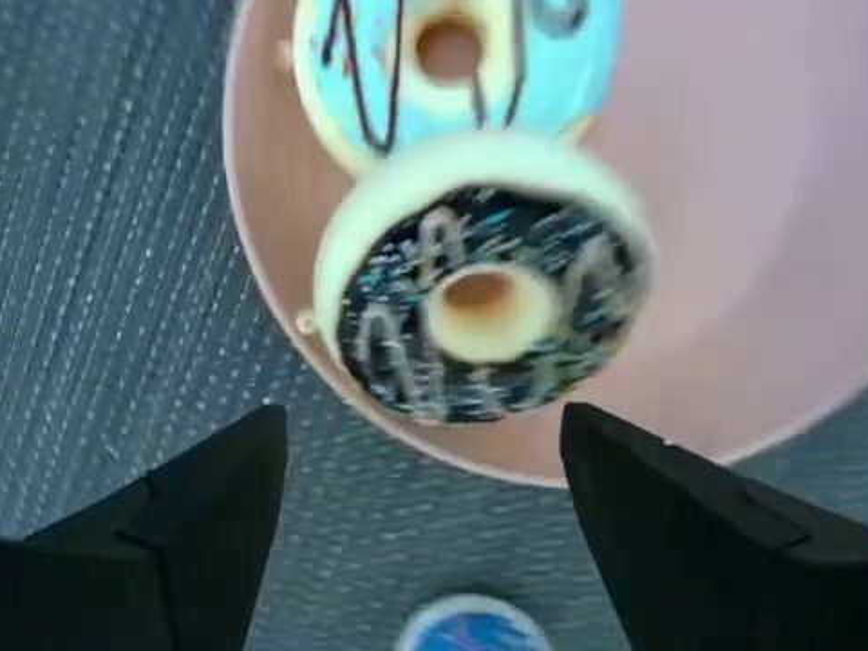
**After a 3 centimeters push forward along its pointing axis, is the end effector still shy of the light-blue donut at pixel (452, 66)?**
yes

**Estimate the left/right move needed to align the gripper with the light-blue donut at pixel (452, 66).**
0.9 centimeters right

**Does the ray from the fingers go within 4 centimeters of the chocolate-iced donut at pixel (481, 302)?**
yes

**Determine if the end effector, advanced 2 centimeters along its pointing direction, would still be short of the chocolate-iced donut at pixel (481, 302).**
yes

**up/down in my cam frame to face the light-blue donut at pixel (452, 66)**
up

